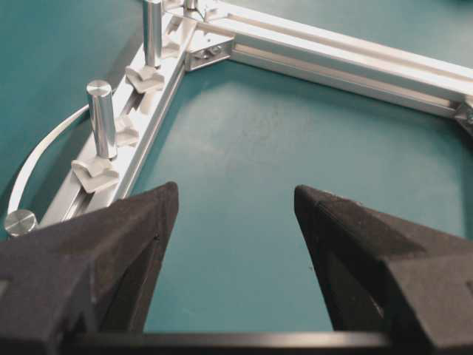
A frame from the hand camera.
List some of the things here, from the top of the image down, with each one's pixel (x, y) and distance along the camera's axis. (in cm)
- silver metal cylinder: [151, 17]; 28.3 cm
- white plastic clip: [171, 47]; 32.3 cm
- white plastic clip: [147, 79]; 30.3 cm
- aluminum profile frame: [436, 87]; 34.5 cm
- silver metal cylinder: [99, 92]; 22.9 cm
- white plastic clip: [126, 134]; 27.7 cm
- white cable: [24, 174]; 27.9 cm
- white plastic clip: [95, 174]; 25.5 cm
- silver metal cylinder: [18, 222]; 18.6 cm

